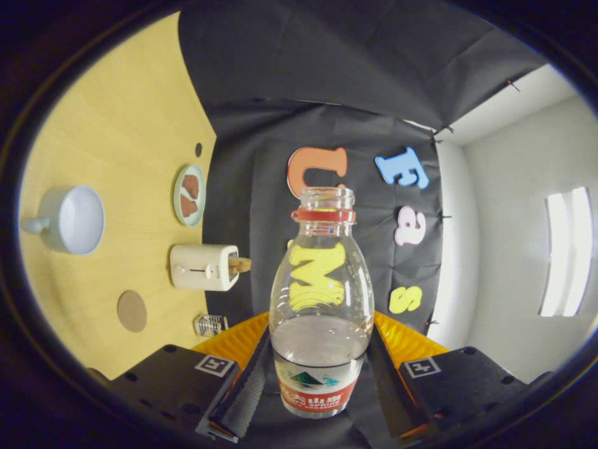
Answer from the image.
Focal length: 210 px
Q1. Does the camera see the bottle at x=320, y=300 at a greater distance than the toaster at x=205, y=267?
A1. no

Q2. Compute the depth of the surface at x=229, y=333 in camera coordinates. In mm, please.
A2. 101 mm

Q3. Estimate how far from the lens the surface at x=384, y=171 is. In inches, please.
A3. 40.0 in

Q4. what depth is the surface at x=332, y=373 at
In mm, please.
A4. 84 mm

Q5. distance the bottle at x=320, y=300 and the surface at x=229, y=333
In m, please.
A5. 0.060 m

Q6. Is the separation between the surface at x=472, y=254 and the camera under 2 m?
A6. yes

